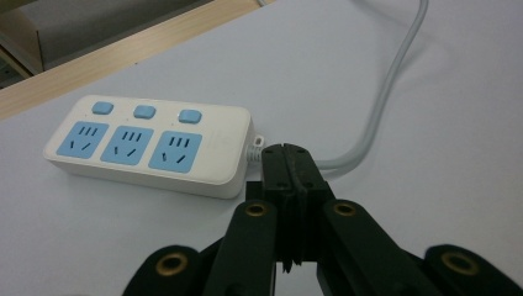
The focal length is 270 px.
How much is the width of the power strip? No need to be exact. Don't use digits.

three inches

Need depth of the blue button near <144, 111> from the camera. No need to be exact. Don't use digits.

nine inches

